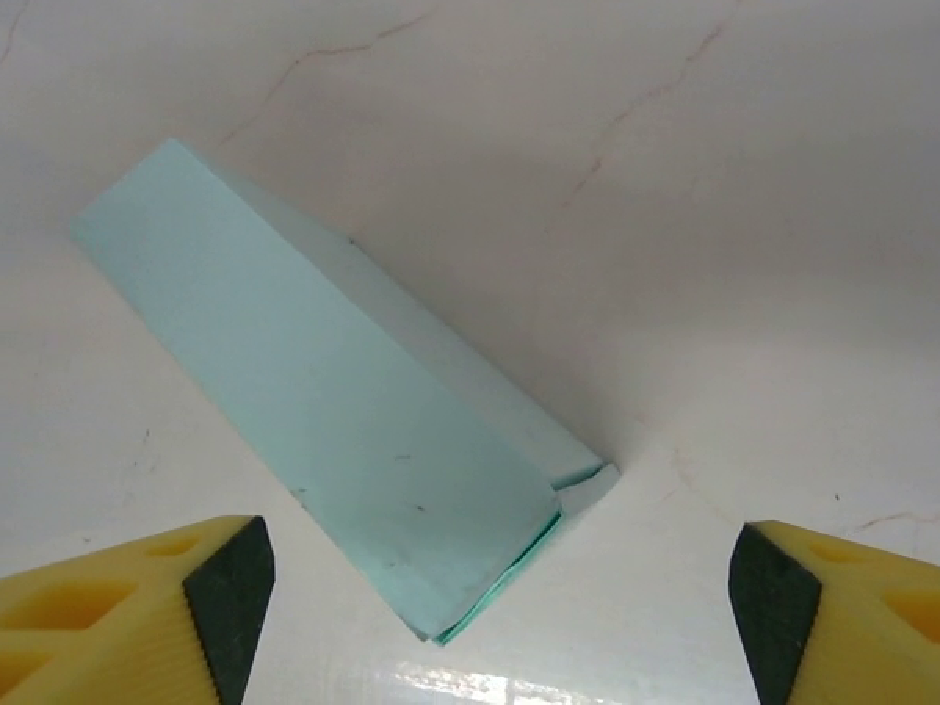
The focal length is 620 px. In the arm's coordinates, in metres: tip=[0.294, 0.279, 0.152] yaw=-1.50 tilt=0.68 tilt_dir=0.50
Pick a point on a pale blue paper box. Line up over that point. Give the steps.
Pale blue paper box: pixel (436, 473)
Spot straight below the gripper: (556, 515)
Error right in the image ~ -0.026 m
Error up in the image ~ 0.008 m
Image right, in the arm's axes = (cos(yaw), sin(yaw)) = (cos(-1.50), sin(-1.50)) = (0.071, -0.997)
Image up, in the arm's axes = (-sin(yaw), cos(yaw)) = (0.997, 0.071)
Move = error right * image right + error up * image up = -0.026 * (0.071, -0.997) + 0.008 * (0.997, 0.071) = (0.006, 0.026) m
Target = tip + move = (0.294, 0.279) + (0.006, 0.026) = (0.300, 0.305) m
Distance to move = sqrt(0.006**2 + 0.026**2) = 0.027 m
Already lined up (within 0.02 m)? 0.027 >= 0.02, so no
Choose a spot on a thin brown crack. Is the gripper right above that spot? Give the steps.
Thin brown crack: pixel (408, 24)
Spot straight below the gripper: (556, 515)
Error right in the image ~ -0.090 m
Error up in the image ~ 0.194 m
Image right, in the arm's axes = (cos(yaw), sin(yaw)) = (cos(-1.50), sin(-1.50)) = (0.071, -0.997)
Image up, in the arm's axes = (-sin(yaw), cos(yaw)) = (0.997, 0.071)
Move = error right * image right + error up * image up = -0.090 * (0.071, -0.997) + 0.194 * (0.997, 0.071) = (0.187, 0.104) m
Target = tip + move = (0.294, 0.279) + (0.187, 0.104) = (0.481, 0.383) m
Distance to move = sqrt(0.187**2 + 0.104**2) = 0.214 m
Lined up (within 0.02 m)? 0.214 >= 0.02, so no
